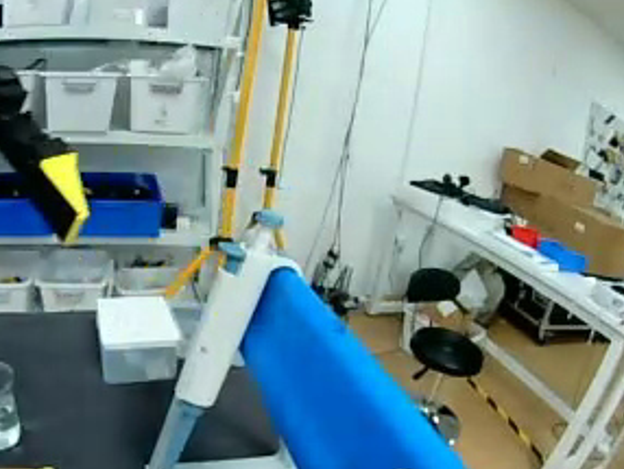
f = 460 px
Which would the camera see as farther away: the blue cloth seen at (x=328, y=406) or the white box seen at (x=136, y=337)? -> the white box
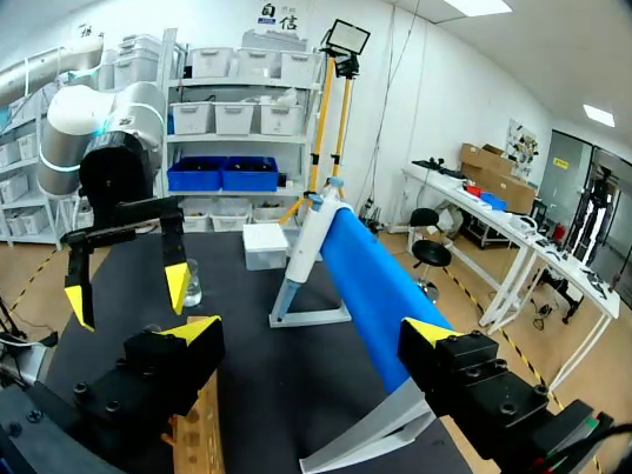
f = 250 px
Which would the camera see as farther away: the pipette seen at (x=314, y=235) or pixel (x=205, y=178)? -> pixel (x=205, y=178)
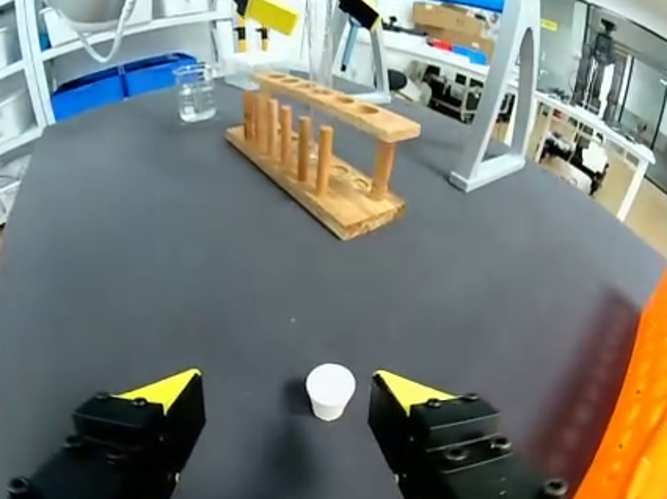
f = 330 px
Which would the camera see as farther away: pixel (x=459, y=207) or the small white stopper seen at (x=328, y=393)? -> pixel (x=459, y=207)
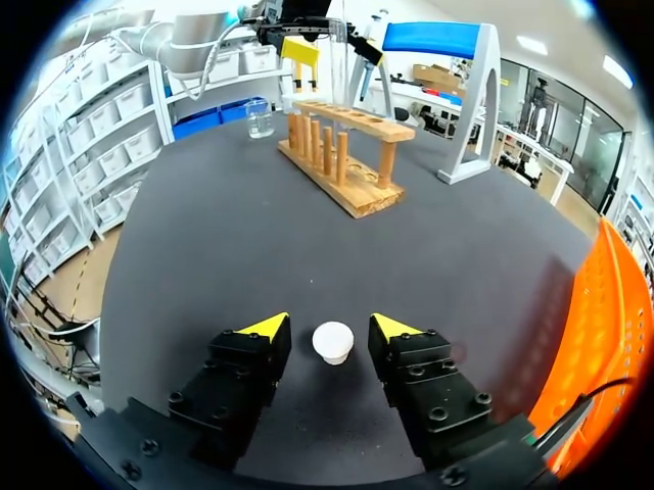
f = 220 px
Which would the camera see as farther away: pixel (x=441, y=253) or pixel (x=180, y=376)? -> pixel (x=441, y=253)
